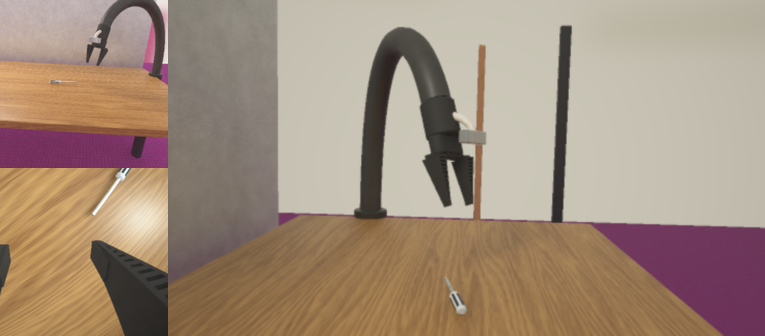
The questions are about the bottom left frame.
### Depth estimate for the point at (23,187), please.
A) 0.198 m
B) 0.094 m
A) 0.198 m

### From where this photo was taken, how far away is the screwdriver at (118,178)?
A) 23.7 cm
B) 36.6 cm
A) 23.7 cm

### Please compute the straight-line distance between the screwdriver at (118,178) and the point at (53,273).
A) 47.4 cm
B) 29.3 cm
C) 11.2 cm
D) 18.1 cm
D) 18.1 cm

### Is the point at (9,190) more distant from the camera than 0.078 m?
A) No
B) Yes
B) Yes

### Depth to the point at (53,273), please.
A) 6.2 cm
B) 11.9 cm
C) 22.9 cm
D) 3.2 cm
C) 22.9 cm

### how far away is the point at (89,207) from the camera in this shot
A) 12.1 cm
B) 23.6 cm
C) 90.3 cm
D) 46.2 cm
B) 23.6 cm

